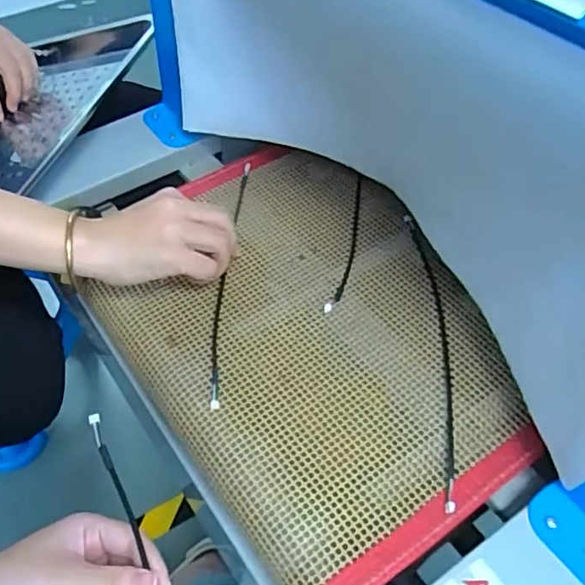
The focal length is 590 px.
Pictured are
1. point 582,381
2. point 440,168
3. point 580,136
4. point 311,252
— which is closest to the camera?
point 580,136

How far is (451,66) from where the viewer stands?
0.352m

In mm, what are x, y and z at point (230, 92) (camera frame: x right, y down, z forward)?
(-61, -187, 550)

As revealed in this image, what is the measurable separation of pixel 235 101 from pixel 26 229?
0.232 m

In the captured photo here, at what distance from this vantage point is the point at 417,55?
370 millimetres

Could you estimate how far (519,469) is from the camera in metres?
0.435

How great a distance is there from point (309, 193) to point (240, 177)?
2.86 inches

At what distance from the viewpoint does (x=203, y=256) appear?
470mm

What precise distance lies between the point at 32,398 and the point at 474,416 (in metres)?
0.456

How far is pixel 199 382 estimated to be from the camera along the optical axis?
461mm

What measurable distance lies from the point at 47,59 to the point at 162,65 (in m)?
0.242

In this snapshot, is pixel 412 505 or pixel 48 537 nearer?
pixel 48 537

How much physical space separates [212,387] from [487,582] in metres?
0.223

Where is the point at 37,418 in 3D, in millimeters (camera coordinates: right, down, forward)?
(-284, 140, 624)

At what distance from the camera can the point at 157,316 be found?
1.625 feet

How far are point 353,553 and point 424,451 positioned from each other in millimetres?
92

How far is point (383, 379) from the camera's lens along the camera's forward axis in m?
0.474

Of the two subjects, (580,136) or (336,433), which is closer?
(580,136)

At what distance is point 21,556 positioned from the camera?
0.315 metres

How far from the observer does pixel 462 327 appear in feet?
1.696

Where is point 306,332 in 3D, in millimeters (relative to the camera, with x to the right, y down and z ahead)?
(9, 33, 498)

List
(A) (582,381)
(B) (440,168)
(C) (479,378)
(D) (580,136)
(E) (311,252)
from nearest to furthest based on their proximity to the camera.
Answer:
(D) (580,136), (A) (582,381), (B) (440,168), (C) (479,378), (E) (311,252)
